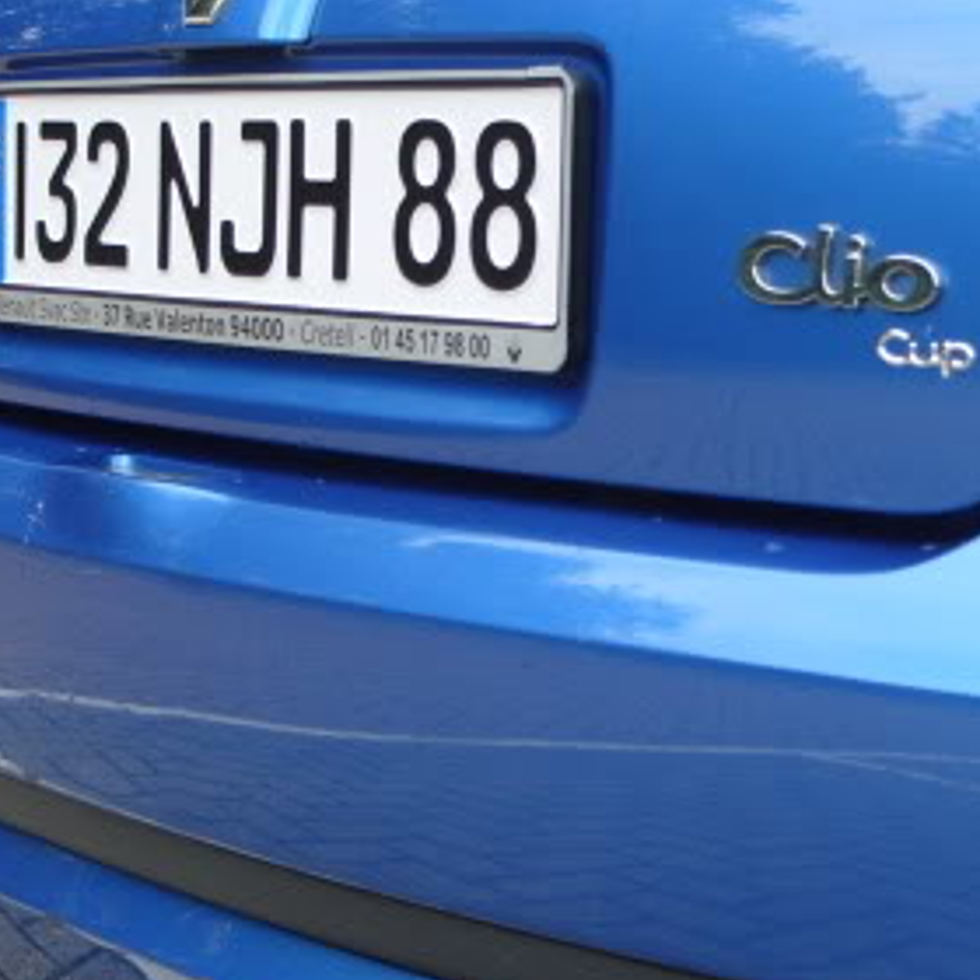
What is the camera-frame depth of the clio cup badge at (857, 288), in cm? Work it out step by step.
Opposite edges: (743, 246), (979, 359)
True span parallel to the image plane: about 10.8 cm
Span in the image = sqrt((979 - 743)^2 + (359 - 246)^2) = 262 px
Focal length: about 2830 px
Depth = focal length * true span / span in the image = 2830 * 10.8 / 262 = 116.7 cm
